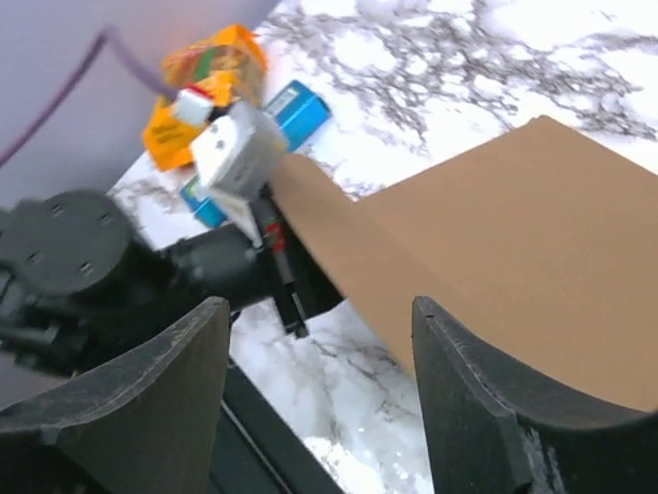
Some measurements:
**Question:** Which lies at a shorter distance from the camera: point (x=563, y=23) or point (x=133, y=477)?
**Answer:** Point (x=133, y=477).

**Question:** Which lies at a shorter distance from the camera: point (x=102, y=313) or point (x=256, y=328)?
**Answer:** Point (x=102, y=313).

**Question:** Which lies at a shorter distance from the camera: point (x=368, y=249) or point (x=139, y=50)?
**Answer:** Point (x=368, y=249).

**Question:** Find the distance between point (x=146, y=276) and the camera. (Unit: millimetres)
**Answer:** Roughly 281mm.

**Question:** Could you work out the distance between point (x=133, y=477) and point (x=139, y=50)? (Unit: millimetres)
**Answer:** Roughly 725mm.

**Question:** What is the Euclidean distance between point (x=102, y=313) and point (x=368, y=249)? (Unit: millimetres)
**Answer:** Roughly 141mm.

